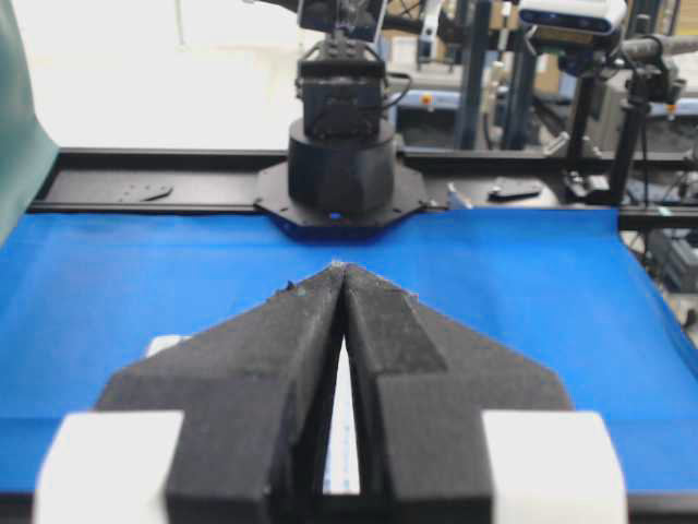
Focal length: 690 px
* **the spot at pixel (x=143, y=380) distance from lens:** 9.0 centimetres
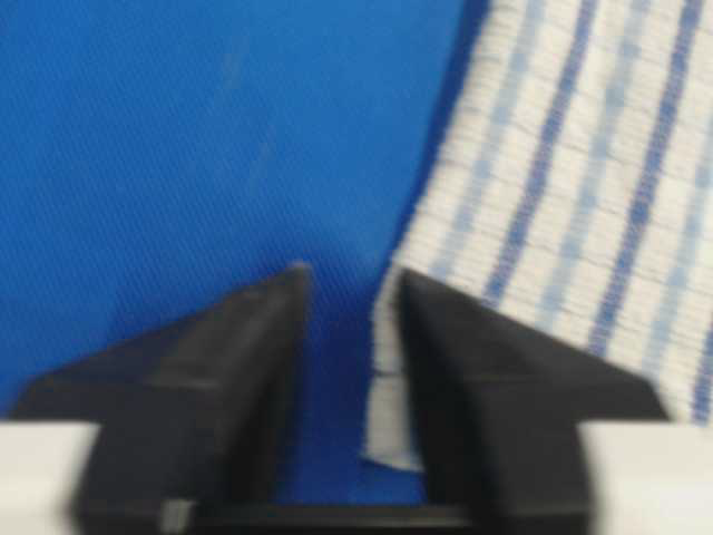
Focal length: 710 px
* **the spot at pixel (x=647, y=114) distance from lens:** 17.1 centimetres
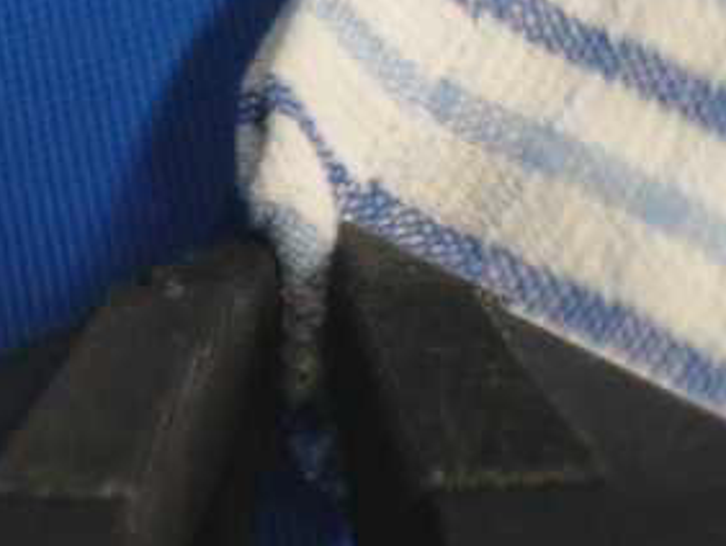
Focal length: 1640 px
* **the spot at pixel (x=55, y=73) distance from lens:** 16.8 centimetres
